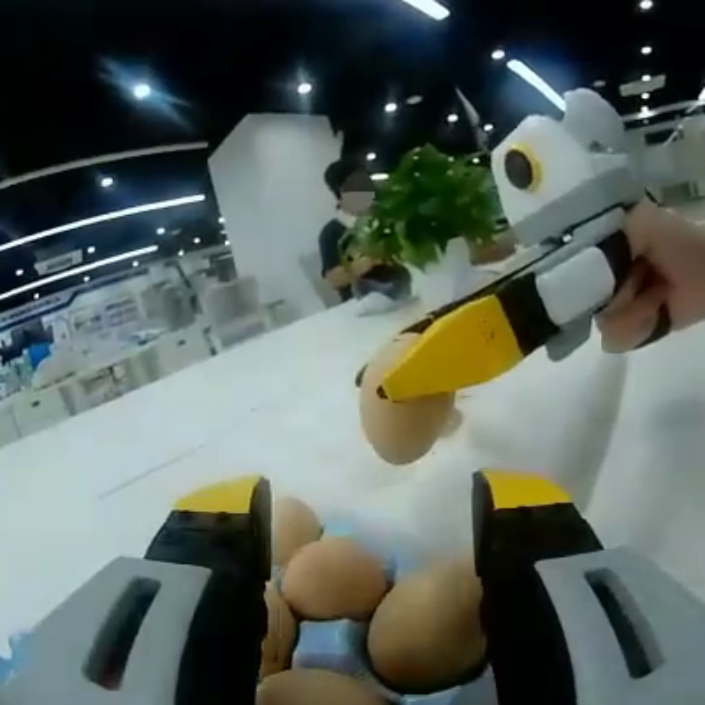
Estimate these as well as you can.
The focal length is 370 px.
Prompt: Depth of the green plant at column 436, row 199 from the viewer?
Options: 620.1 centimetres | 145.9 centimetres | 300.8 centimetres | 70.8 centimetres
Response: 70.8 centimetres

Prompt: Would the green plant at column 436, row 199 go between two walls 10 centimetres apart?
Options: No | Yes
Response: No

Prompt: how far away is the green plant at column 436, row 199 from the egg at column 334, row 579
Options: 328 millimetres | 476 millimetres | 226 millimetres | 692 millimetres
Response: 692 millimetres

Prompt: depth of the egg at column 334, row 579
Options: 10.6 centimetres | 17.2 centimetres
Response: 10.6 centimetres

